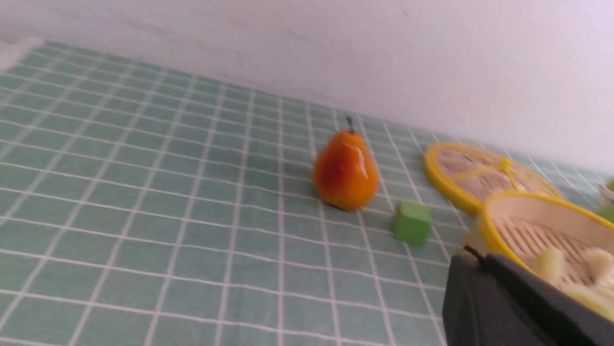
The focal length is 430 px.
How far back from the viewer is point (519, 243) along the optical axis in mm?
522

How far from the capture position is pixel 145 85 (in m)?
0.689

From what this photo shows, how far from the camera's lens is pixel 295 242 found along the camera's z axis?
0.454 metres

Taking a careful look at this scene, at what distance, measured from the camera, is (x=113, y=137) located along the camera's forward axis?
53.6 centimetres

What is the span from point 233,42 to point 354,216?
39.2cm

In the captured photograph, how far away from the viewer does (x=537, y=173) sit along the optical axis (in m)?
0.788

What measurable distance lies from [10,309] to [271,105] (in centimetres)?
51.1

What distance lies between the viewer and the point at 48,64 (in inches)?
26.22

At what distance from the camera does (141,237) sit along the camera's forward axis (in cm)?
40.4

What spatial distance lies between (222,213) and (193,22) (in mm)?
397

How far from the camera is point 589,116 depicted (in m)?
0.814

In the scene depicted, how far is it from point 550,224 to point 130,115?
56.7cm

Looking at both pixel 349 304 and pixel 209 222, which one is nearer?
pixel 349 304

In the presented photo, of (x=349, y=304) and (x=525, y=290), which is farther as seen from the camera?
(x=349, y=304)

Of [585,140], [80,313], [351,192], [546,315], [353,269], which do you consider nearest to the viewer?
[546,315]

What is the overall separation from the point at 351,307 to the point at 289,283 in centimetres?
6.1

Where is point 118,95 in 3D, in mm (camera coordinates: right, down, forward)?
(-278, -120, 632)

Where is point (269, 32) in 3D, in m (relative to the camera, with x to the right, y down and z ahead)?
(-0.067, -0.243, 0.722)

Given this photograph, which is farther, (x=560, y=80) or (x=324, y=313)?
(x=560, y=80)

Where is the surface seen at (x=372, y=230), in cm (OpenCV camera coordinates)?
(7.4, 6.1, 50.7)

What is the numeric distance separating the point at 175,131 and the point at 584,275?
52.4cm

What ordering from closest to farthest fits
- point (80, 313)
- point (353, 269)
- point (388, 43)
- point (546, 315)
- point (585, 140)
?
point (546, 315)
point (80, 313)
point (353, 269)
point (388, 43)
point (585, 140)

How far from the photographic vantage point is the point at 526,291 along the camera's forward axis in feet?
0.306
